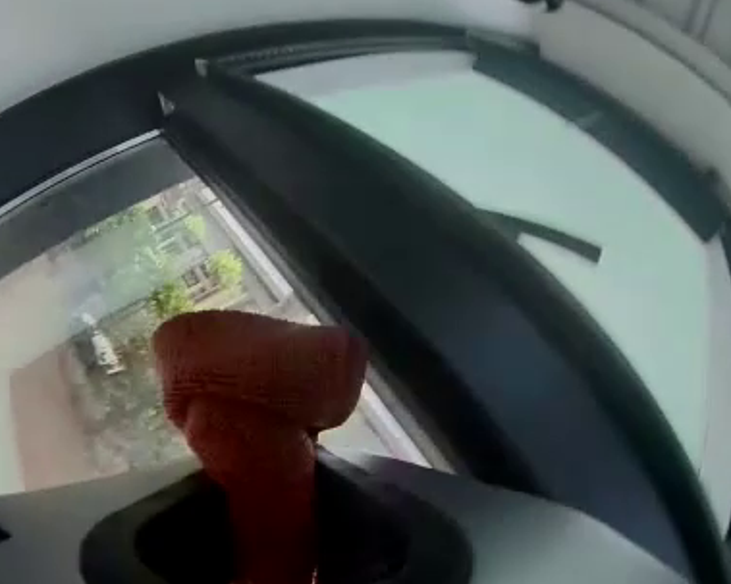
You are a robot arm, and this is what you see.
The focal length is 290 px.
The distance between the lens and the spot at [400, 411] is 202 mm.
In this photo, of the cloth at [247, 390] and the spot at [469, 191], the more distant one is the spot at [469, 191].
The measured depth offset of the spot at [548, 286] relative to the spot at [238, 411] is 101 mm.
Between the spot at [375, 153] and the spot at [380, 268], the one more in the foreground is the spot at [380, 268].
